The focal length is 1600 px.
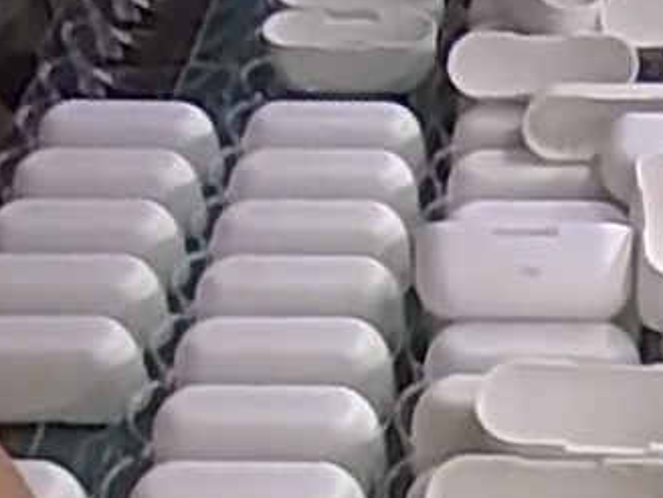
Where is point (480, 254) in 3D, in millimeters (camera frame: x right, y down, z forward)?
(44, 1, 470)

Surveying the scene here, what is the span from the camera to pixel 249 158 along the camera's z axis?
0.560m

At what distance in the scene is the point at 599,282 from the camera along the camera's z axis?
46.1 centimetres

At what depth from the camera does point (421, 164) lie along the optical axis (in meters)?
0.556

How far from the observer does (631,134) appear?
52.0 centimetres

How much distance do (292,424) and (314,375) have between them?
20mm

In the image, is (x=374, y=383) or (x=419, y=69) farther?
(x=419, y=69)

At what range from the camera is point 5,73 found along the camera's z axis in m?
1.580

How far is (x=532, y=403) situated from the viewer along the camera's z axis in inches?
15.72

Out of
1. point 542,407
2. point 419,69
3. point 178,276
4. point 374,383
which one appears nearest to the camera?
point 542,407

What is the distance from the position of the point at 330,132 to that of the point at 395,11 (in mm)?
89

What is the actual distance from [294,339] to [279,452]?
0.045m

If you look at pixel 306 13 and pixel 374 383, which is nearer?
pixel 374 383

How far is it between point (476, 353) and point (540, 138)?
106 millimetres

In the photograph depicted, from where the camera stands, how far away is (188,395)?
1.507ft

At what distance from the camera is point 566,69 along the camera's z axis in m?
0.555

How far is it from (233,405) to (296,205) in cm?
10.1

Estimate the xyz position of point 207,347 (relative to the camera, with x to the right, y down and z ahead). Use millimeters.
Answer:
(-36, 29, 475)

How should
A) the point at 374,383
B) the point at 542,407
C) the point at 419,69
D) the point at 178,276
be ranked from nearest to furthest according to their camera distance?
the point at 542,407, the point at 374,383, the point at 178,276, the point at 419,69

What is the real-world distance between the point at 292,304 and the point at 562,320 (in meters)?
0.084

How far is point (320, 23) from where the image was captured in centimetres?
62.9

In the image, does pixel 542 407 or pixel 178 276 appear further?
pixel 178 276

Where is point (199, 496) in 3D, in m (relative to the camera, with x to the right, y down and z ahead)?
(-0.034, 0.065, 0.429)
